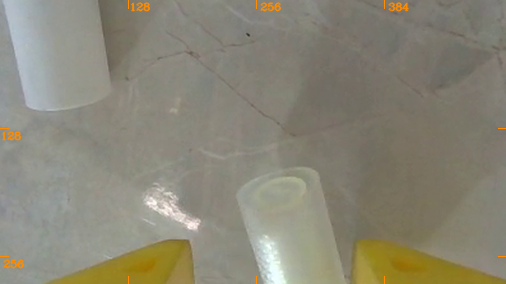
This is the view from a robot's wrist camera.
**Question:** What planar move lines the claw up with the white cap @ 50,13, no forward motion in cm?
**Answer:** left by 3.8 cm; up by 4.5 cm

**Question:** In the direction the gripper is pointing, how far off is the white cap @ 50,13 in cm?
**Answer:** approx. 1.3 cm

